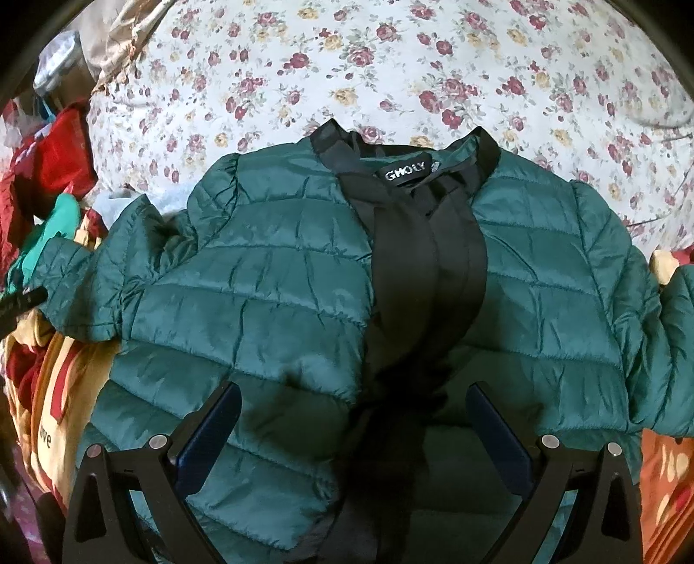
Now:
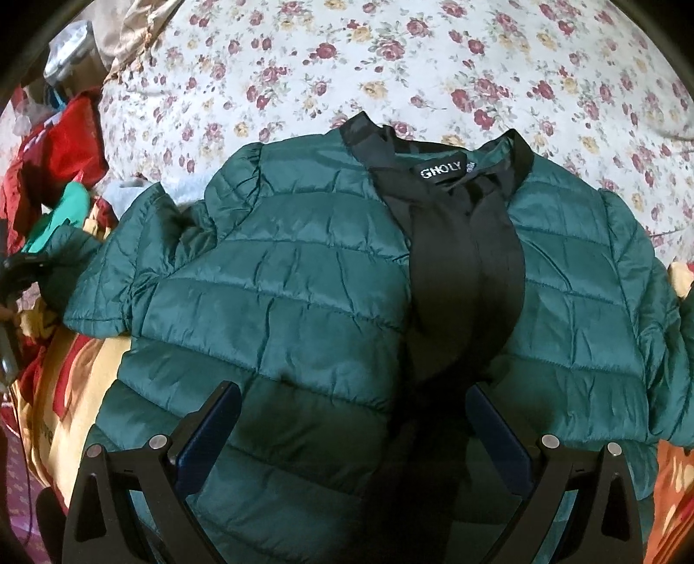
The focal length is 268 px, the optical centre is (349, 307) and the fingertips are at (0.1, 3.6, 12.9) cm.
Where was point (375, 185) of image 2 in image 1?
[342, 189]
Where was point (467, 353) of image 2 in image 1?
[421, 345]
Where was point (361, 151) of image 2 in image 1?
[328, 157]
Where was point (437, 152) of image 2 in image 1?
[402, 154]
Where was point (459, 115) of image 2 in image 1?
[427, 116]
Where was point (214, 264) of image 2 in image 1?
[194, 270]
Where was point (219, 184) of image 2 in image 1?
[199, 195]
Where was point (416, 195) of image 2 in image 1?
[379, 197]
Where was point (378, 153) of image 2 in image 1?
[344, 159]
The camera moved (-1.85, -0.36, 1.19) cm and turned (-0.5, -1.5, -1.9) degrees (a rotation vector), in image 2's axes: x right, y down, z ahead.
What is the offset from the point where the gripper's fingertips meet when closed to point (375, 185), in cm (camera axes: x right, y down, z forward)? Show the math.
In image 1: (342, 189)
Lens distortion: too large to triangulate
Depth by eye ≈ 19.9 cm
Right of the camera ≈ 2.1 cm
Down from the camera ≈ -9.9 cm
From the fingertips = (right, down, depth) - fingertips = (2.1, -9.9, 19.9) - (0.1, 3.6, 12.9) = (2.0, -13.5, 7.0) cm
Between the fingers? no
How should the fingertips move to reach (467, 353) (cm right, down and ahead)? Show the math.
In image 1: (421, 345)
Lens distortion: too large to triangulate
Depth by eye ≈ 13.4 cm
Right of the camera ≈ 6.4 cm
Down from the camera ≈ 2.5 cm
From the fingertips = (right, down, depth) - fingertips = (6.4, 2.5, 13.4) - (0.1, 3.6, 12.9) = (6.3, -1.1, 0.5) cm
Between the fingers? no
